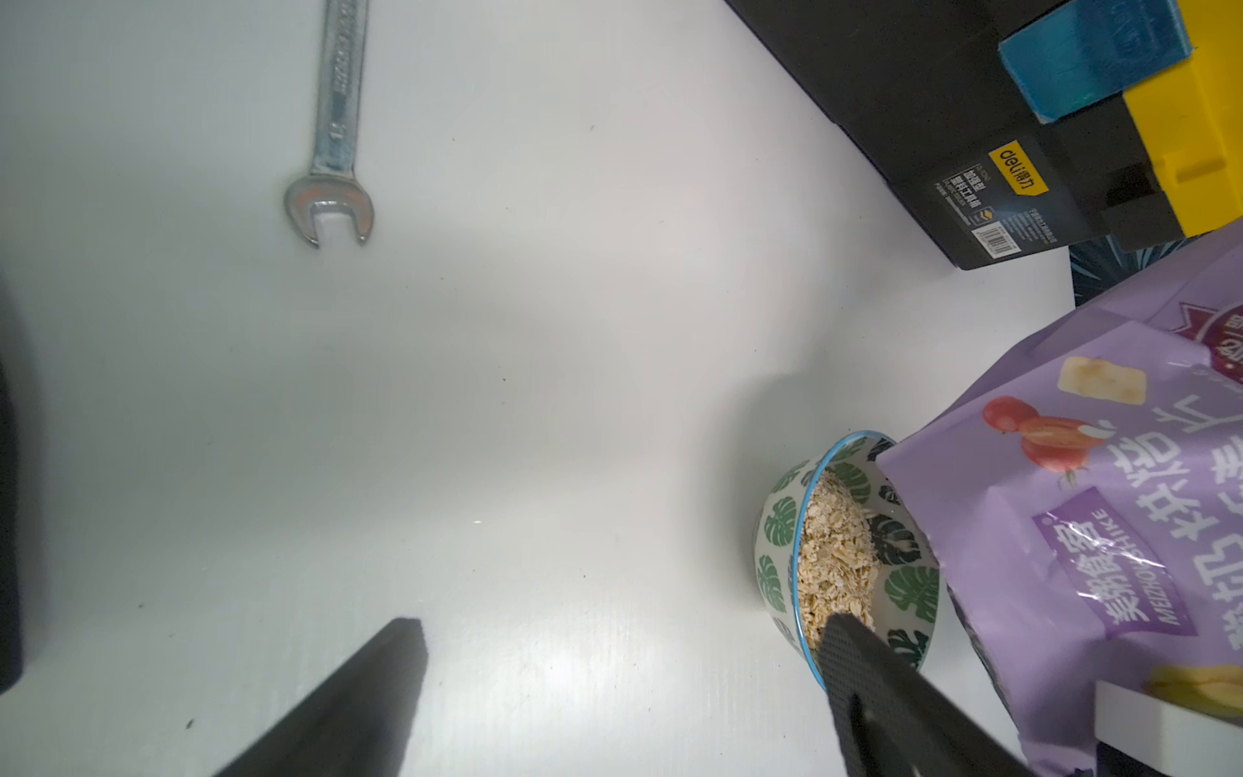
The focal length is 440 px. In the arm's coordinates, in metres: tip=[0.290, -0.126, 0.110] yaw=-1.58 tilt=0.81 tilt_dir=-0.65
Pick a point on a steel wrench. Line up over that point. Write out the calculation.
Steel wrench: pixel (325, 190)
Spot straight below the gripper: (495, 552)
Error right in the image ≈ -0.066 m
Error up in the image ≈ 0.124 m
Image right, in the arm's axes = (cos(yaw), sin(yaw)) = (cos(-1.58), sin(-1.58)) = (-0.009, -1.000)
Image up, in the arm's axes = (-sin(yaw), cos(yaw)) = (1.000, -0.009)
Move = error right · image right + error up · image up = -0.066 · (-0.009, -1.000) + 0.124 · (1.000, -0.009) = (0.125, 0.065) m
Goal = tip + move = (0.290, -0.126) + (0.125, 0.065) = (0.415, -0.061) m
Length of the move = √(0.125² + 0.065²) = 0.141 m
Lined up before moving (within 0.02 m)? 0.141 ≥ 0.02, so no
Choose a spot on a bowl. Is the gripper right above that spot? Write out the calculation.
Bowl: pixel (908, 584)
Spot straight below the gripper: (495, 552)
Error right in the image ≈ 0.217 m
Error up in the image ≈ -0.031 m
Image right, in the arm's axes = (cos(yaw), sin(yaw)) = (cos(-1.58), sin(-1.58)) = (-0.009, -1.000)
Image up, in the arm's axes = (-sin(yaw), cos(yaw)) = (1.000, -0.009)
Move = error right · image right + error up · image up = 0.217 · (-0.009, -1.000) + (-0.031) · (1.000, -0.009) = (-0.033, -0.217) m
Goal = tip + move = (0.290, -0.126) + (-0.033, -0.217) = (0.257, -0.343) m
Length of the move = √((-0.033)² + (-0.217)²) = 0.219 m
Lined up (within 0.02 m)? 0.219 ≥ 0.02, so no
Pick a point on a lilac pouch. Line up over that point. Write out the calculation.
Lilac pouch: pixel (1068, 487)
Spot straight below the gripper: (495, 552)
Error right in the image ≈ 0.183 m
Error up in the image ≈ 0.025 m
Image right, in the arm's axes = (cos(yaw), sin(yaw)) = (cos(-1.58), sin(-1.58)) = (-0.009, -1.000)
Image up, in the arm's axes = (-sin(yaw), cos(yaw)) = (1.000, -0.009)
Move = error right · image right + error up · image up = 0.183 · (-0.009, -1.000) + 0.025 · (1.000, -0.009) = (0.023, -0.183) m
Goal = tip + move = (0.290, -0.126) + (0.023, -0.183) = (0.313, -0.309) m
Length of the move = √(0.023² + (-0.183)²) = 0.184 m
Lined up before moving (within 0.02 m)? 0.184 ≥ 0.02, so no
